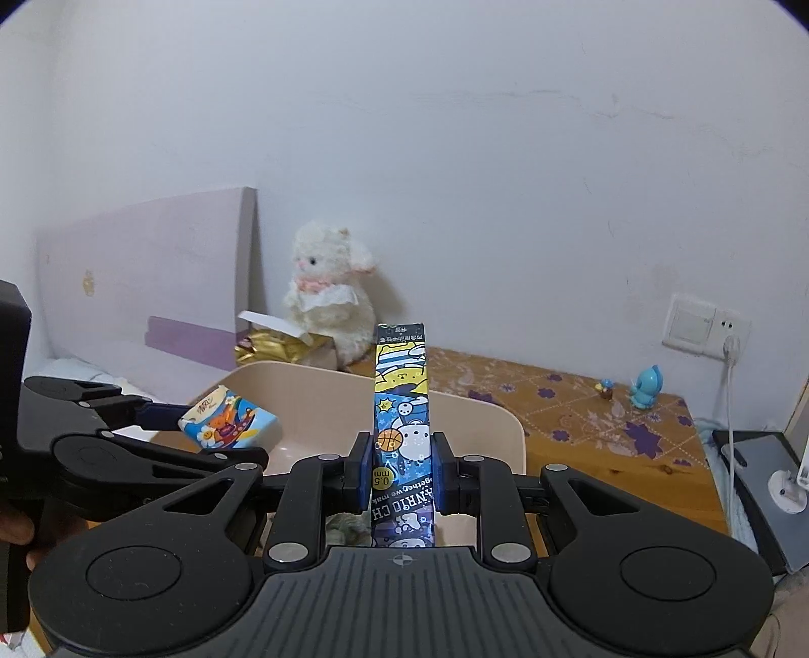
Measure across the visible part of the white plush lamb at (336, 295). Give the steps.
Real size ≈ 13.7 cm
Edge pixels: (290, 287), (369, 301)
Size in pixels = √((369 - 290)² + (301 - 287)²) = 80 px
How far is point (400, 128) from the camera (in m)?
0.541
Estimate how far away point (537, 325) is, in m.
0.606
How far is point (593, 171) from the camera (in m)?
0.466
